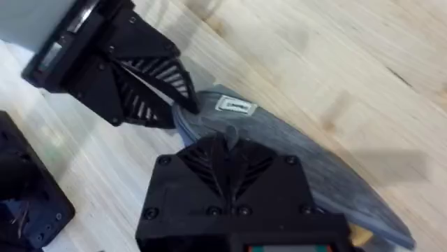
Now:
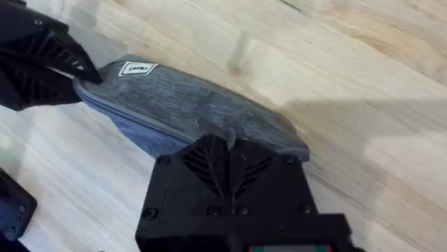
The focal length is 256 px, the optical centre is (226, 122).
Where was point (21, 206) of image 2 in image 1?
[58, 213]
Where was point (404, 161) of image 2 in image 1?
out of view
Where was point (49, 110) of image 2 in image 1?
hidden
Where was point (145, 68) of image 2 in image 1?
[245, 108]
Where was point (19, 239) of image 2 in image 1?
[43, 248]
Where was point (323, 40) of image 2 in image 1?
[429, 118]
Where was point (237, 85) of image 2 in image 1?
[329, 142]
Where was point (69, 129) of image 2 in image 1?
[133, 143]
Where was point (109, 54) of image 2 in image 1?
[196, 79]
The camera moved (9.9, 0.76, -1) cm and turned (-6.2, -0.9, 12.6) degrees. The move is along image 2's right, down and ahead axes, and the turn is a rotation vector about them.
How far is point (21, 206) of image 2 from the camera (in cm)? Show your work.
Same point in image 1: (58, 213)
Lens distortion: small
Without the rotation = (58, 213) rotated by (6.2, 0.9, -12.6) degrees = (90, 214)
Parallax in x = 90 − 21 = 69 px
Pixels from centre = 90 − 226 = -136 px
Depth = (focal length × move right − pixels from centre × move ahead) / parallax = (256 × 9.9 − (-136) × (-1)) / 69 = (2534.4 − 136) / 69 = 2398.4 / 69 = 34.8 cm
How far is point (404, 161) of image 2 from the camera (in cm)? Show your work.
Same point in image 1: out of view, so can't triangulate
Estimated depth ≈ 24.0 cm
